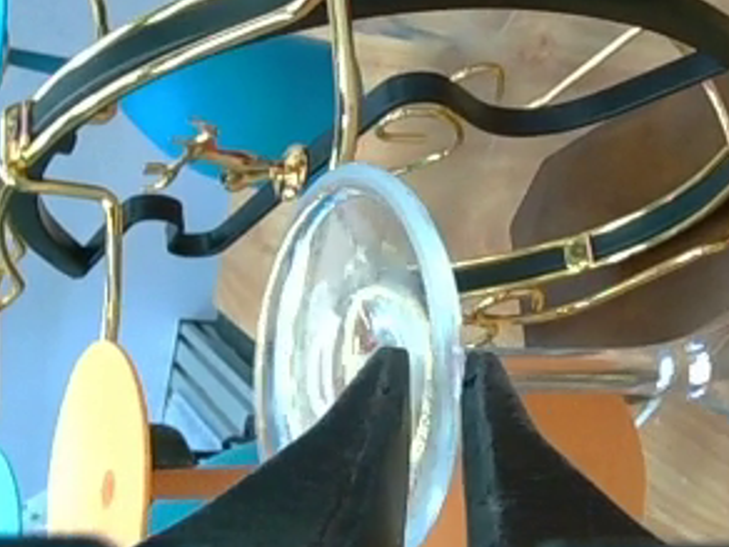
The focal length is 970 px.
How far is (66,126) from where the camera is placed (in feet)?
0.889

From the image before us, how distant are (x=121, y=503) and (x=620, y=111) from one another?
0.194 meters

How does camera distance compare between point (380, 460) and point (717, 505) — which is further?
point (717, 505)

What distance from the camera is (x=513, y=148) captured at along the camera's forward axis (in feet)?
1.829

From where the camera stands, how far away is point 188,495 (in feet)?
0.830

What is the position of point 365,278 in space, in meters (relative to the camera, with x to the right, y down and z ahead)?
(0.001, 0.001, 0.178)

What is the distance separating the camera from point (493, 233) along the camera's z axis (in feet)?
1.865

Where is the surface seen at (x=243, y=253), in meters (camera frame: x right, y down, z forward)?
(-0.106, -0.018, 0.894)

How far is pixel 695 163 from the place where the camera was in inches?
16.29

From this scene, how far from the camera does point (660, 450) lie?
0.440 meters

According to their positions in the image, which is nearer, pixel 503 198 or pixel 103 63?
pixel 103 63

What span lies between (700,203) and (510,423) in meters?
0.301

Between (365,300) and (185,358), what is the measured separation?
82.5 centimetres

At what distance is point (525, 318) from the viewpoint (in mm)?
475

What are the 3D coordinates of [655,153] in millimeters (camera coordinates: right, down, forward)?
(135, -56, 439)

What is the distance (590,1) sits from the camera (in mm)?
246

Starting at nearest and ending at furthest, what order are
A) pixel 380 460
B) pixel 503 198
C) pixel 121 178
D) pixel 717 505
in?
pixel 380 460 < pixel 717 505 < pixel 503 198 < pixel 121 178

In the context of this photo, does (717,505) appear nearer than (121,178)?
Yes

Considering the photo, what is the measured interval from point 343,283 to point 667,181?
11.27 inches

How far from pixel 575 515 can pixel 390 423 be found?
3.4cm

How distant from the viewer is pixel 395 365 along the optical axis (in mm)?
138

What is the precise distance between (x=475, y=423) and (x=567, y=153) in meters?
0.405

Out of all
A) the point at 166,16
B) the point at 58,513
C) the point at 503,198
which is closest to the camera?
the point at 166,16
